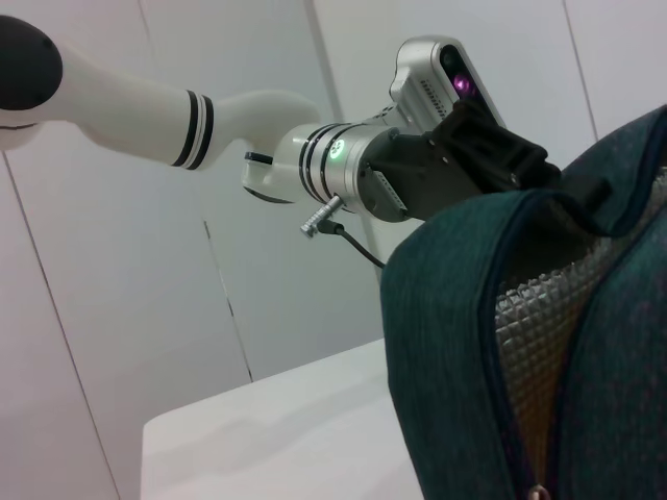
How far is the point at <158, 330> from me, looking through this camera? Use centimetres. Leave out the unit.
143.6
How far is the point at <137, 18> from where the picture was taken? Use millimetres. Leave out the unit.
1333
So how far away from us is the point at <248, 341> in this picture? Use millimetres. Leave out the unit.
1465
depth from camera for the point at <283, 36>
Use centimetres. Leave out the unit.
136.1
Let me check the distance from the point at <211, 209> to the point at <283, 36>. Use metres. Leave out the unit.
0.407
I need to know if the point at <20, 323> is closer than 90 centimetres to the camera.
No
